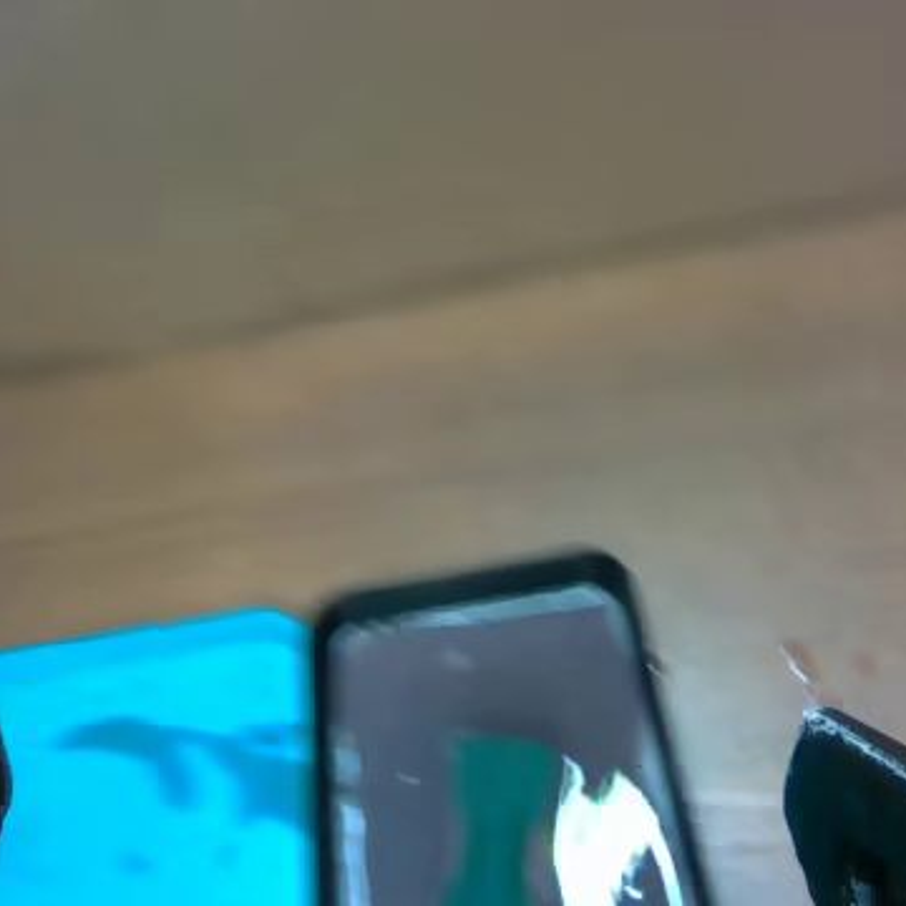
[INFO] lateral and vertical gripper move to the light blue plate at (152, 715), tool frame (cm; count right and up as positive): (-15.0, -28.5)
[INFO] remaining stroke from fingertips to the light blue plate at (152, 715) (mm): 314
